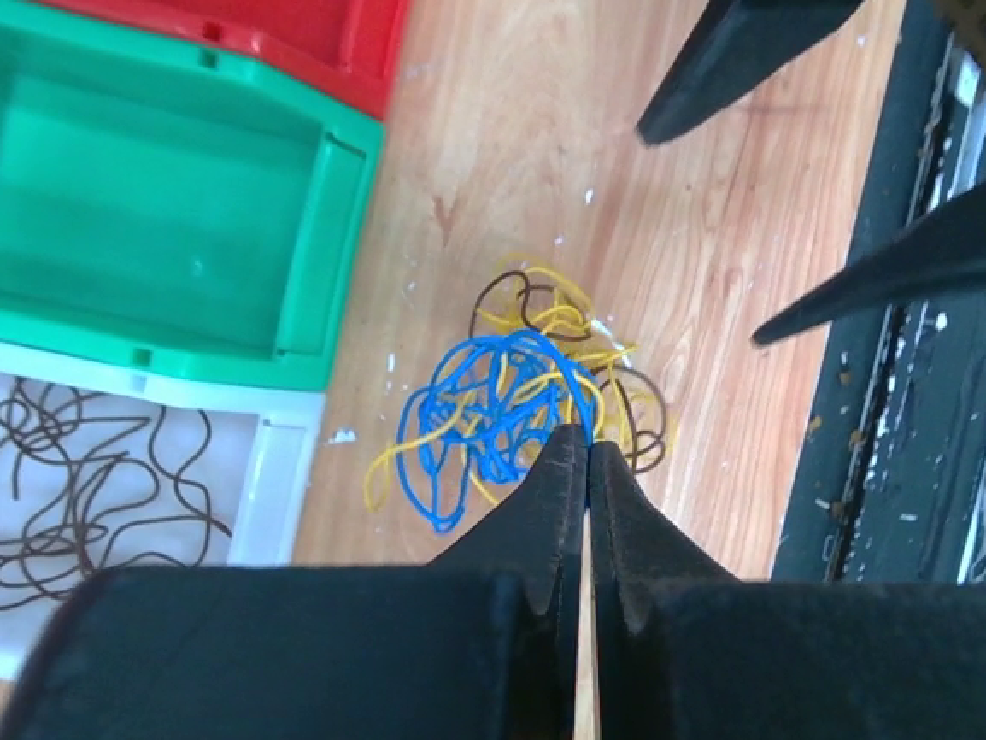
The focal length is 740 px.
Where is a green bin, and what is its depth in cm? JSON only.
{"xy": [111, 185], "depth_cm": 33.7}
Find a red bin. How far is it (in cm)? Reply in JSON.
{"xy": [293, 2], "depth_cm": 34.3}
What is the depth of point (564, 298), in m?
0.365
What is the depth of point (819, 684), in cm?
3.2
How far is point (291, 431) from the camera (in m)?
0.314
